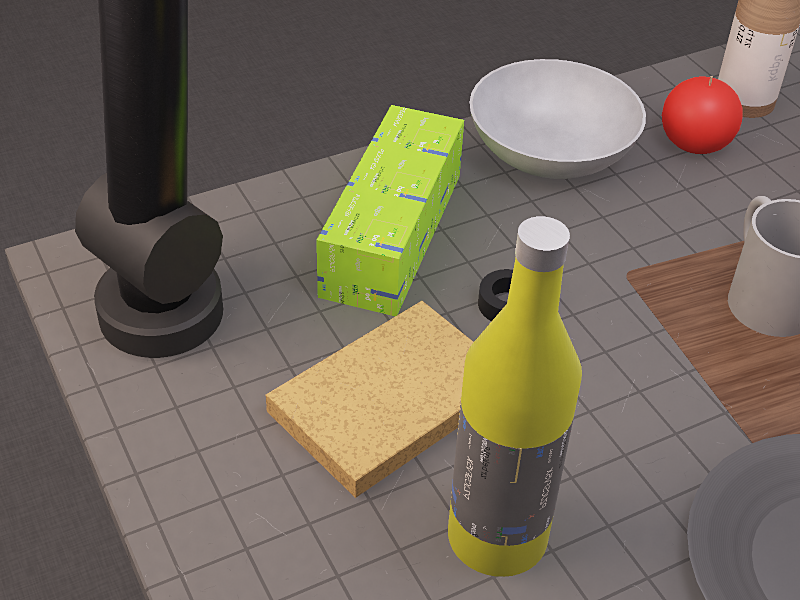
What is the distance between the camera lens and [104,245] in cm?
95.9

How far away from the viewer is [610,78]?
1248mm

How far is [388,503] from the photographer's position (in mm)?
913

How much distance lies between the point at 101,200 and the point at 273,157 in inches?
53.64

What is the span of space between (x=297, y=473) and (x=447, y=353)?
0.542 feet

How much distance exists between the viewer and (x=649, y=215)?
3.844ft

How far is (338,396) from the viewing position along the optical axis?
3.149ft

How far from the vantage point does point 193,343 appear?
1014 mm

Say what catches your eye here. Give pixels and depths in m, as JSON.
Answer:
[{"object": "box", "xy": [389, 211], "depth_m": 1.053}]

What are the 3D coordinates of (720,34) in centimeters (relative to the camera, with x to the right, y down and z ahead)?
(72.6, -60.2, 268.4)

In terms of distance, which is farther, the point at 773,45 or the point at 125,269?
the point at 773,45

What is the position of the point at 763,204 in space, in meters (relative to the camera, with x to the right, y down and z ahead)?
(0.319, -0.084, 1.040)

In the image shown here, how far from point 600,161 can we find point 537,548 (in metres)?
0.438

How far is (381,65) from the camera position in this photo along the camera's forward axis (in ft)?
8.368

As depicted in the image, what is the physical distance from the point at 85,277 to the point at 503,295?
38.3 centimetres

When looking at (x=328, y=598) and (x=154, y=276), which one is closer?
(x=328, y=598)

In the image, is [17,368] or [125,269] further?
[17,368]

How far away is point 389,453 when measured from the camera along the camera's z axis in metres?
0.920
